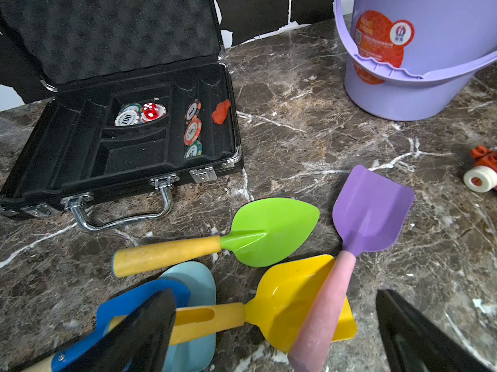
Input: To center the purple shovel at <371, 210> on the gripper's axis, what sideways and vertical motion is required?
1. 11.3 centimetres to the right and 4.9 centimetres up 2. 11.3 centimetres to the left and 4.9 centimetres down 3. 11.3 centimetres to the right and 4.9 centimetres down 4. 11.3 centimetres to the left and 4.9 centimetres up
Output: 3.
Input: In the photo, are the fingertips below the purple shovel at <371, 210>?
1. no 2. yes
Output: 2.
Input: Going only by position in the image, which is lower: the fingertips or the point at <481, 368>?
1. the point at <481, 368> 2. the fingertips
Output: 1.
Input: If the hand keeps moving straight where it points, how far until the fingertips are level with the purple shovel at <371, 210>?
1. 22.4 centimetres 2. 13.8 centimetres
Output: 2.
